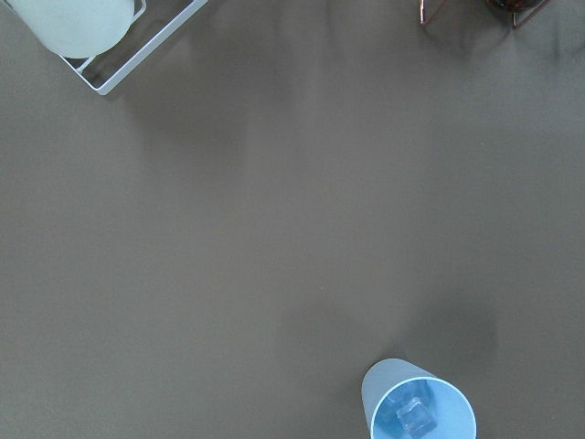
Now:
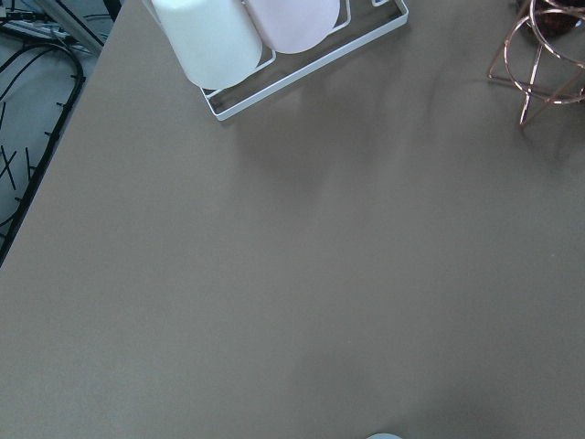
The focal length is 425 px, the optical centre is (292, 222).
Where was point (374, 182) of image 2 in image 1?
[297, 119]
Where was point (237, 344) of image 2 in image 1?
[208, 332]
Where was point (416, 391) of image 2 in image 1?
[398, 312]
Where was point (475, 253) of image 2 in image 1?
[415, 163]
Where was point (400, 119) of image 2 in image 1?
[304, 45]
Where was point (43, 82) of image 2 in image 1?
out of view
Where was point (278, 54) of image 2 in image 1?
[148, 2]
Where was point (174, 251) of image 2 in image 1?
[101, 259]
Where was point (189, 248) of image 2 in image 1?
[118, 250]
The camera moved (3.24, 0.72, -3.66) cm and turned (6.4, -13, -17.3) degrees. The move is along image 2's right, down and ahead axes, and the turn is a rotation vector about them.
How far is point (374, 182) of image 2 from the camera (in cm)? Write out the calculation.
Same point in image 1: (297, 119)
Lens distortion: small
Without the rotation = (297, 119) rotated by (-6.4, 13, 17.3) degrees = (417, 186)
Disparity in x = 417 - 374 = 43 px
Pixels from centre = 417 - 292 = 125 px
Depth = (focal length * move right - pixels from centre * move ahead) / disparity = (425 * 3.24 - 125 * (-3.66)) / 43 = (1377 - (-457.5)) / 43 = 1834.5 / 43 = 42.7 cm
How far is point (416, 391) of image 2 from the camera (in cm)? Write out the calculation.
Same point in image 1: (398, 312)
Lens distortion: small
Without the rotation = (398, 312) rotated by (-6.4, 13, 17.3) degrees = (469, 419)
Disparity in x = 469 - 416 = 53 px
Pixels from centre = 469 - 292 = 177 px
Depth = (focal length * move right - pixels from centre * move ahead) / disparity = (425 * 3.24 - 177 * (-3.66)) / 53 = (1377 - (-647.82)) / 53 = 2024.82 / 53 = 38.2 cm
